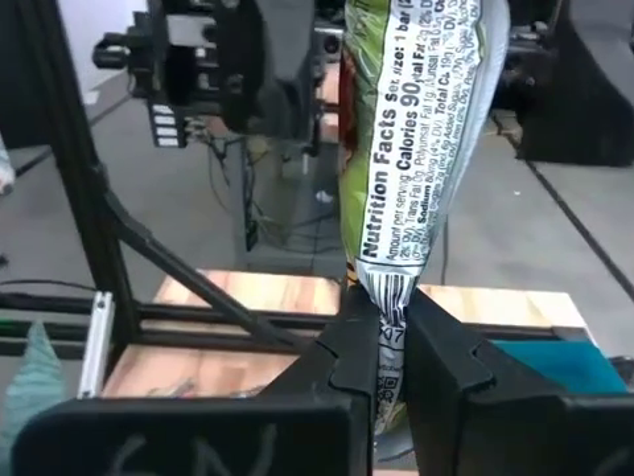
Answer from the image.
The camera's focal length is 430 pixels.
Query: Tell me which of the bar at pixel (x=416, y=132) and the surface at (x=569, y=91) sits nearer to the lens.
[A] the bar at pixel (x=416, y=132) [B] the surface at (x=569, y=91)
Result: [A] the bar at pixel (x=416, y=132)
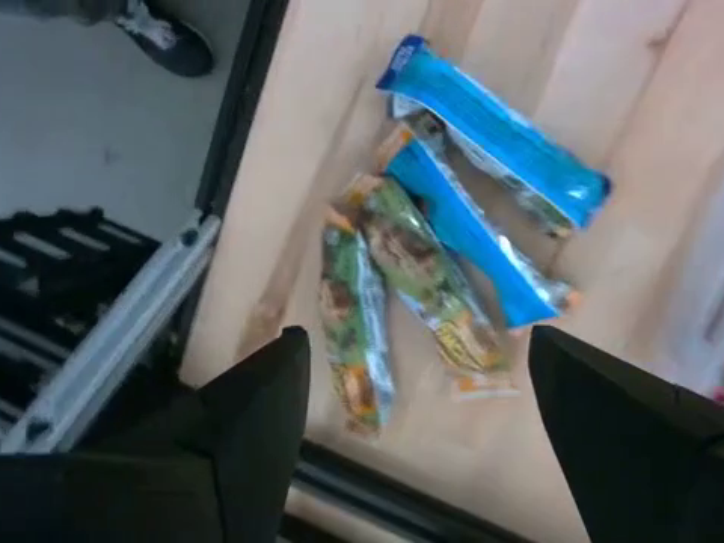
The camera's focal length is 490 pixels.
Query: Tell me which of the surface at (x=52, y=355) and the surface at (x=596, y=128) sits nearer to the lens.
[A] the surface at (x=596, y=128) [B] the surface at (x=52, y=355)
Result: [A] the surface at (x=596, y=128)
